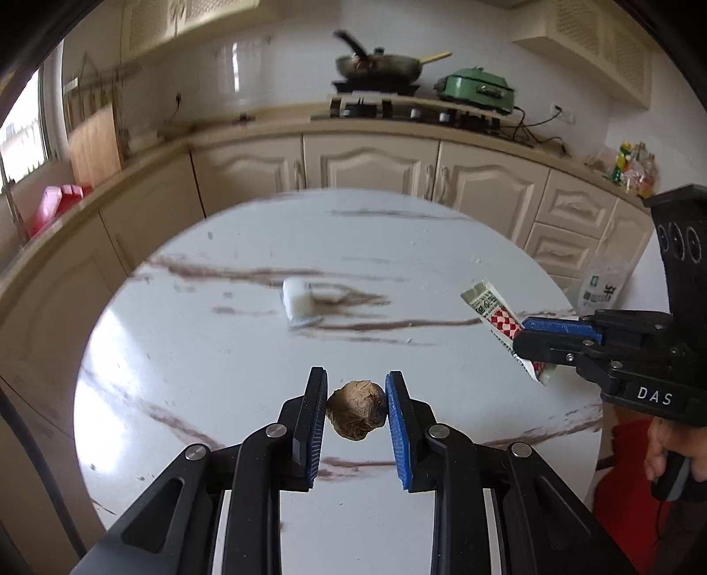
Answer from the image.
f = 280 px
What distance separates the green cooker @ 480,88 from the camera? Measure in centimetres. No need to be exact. 55cm.
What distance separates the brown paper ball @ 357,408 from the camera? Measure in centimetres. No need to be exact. 11cm.
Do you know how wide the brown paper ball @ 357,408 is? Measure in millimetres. 25mm.
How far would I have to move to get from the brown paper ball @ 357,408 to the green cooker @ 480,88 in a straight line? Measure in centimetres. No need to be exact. 89cm.
